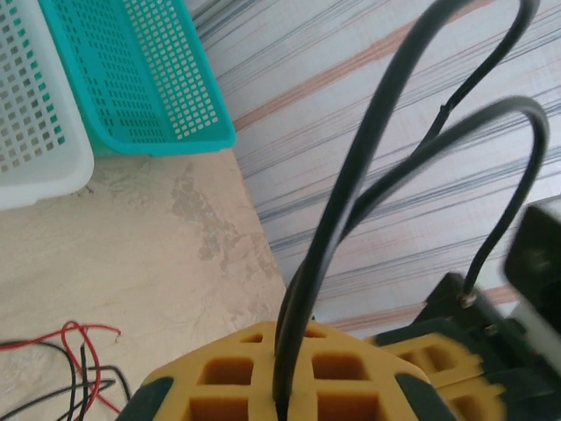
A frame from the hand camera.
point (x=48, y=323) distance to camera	13.1 in
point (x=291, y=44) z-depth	28.3 in
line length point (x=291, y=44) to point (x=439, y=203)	17.6 in
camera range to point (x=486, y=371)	5.1 in
